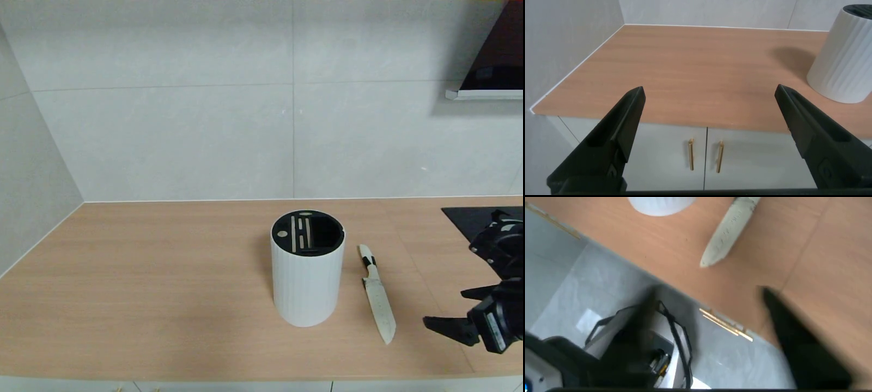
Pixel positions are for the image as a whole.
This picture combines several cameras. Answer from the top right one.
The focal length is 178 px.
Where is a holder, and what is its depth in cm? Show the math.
Pixel: (845, 54)
Opposite edges: (839, 11), (839, 102)
Span in pixels = 102 - 11 = 91 px
True span: about 21.5 cm
Depth = focal length * true span / span in pixels = 178 * 21.5 / 91 = 42.1 cm
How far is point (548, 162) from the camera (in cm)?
48.6
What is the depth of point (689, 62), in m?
0.565
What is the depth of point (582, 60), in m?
0.579
